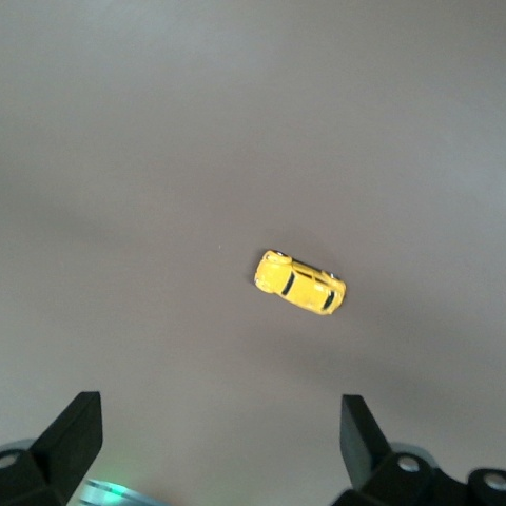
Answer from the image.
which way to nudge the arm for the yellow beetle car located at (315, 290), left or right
right
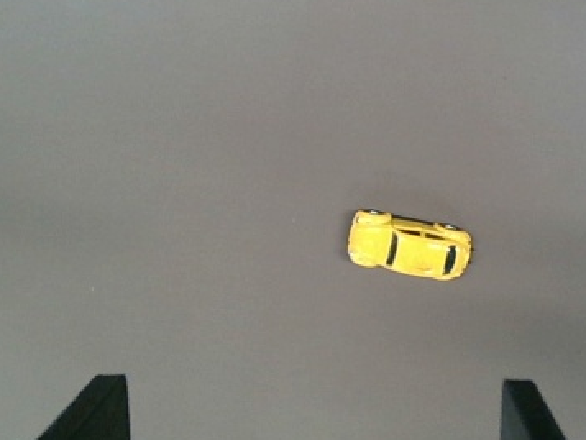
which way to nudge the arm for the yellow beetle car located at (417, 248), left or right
right
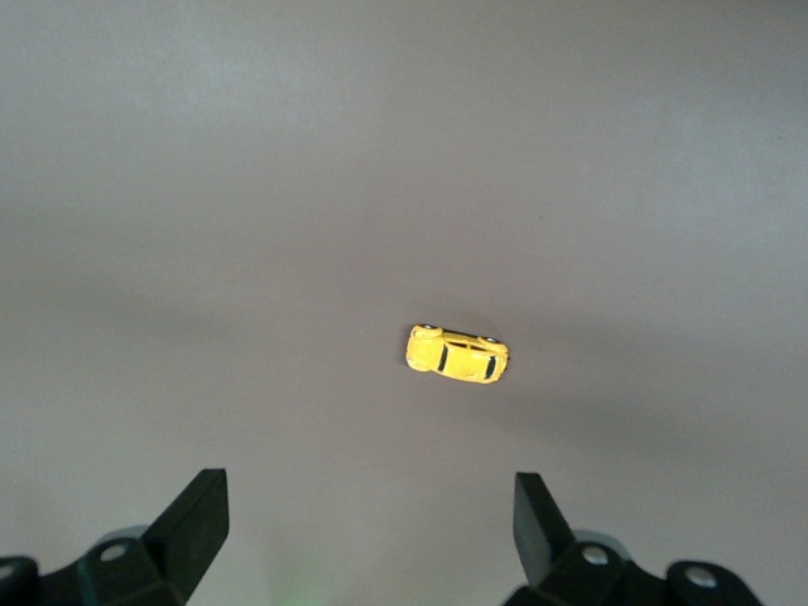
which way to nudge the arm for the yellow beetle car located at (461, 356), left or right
right
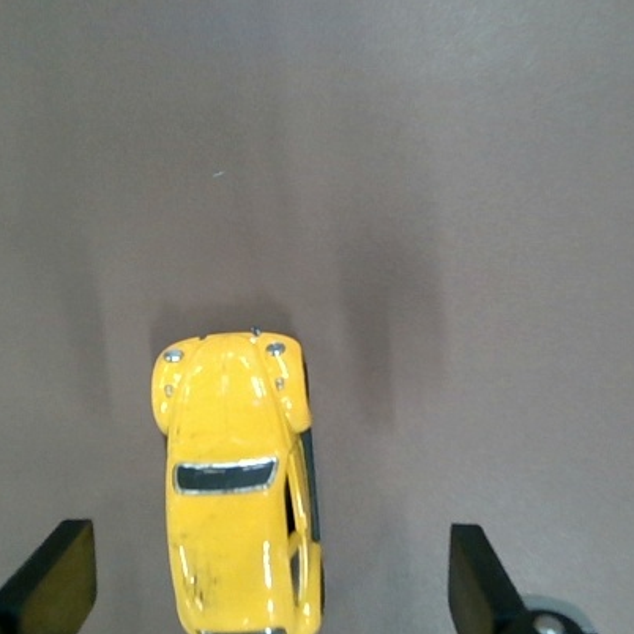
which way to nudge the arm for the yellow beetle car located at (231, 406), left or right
left
